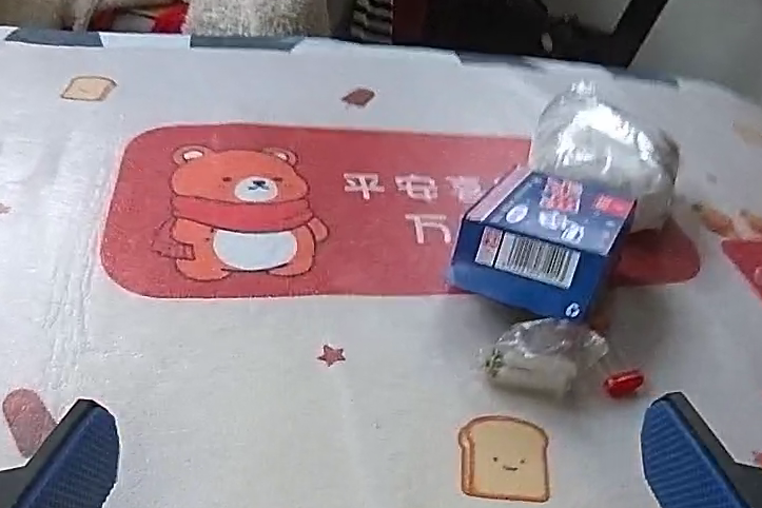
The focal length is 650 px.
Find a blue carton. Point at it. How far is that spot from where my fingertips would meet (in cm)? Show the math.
Where the fingertips would meet: at (373, 385), depth ≈ 13.1 cm
Blue carton: at (540, 243), depth ≈ 31.5 cm
Forward = object depth - fingertip depth = 31.5 - 13.1 = 18.4 cm
Right of the fingertips ≈ 8.2 cm
Down from the fingertips ≈ -2.1 cm
Straight-line distance = sqrt(forward^2 + right^2 + down^2) = sqrt(18.4^2 + 8.2^2 + (-2.1)^2) = 20.3 cm
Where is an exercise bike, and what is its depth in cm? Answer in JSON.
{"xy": [475, 20], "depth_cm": 117.8}
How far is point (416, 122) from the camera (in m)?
0.506
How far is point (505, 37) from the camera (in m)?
1.084
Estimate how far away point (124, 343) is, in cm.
28.3
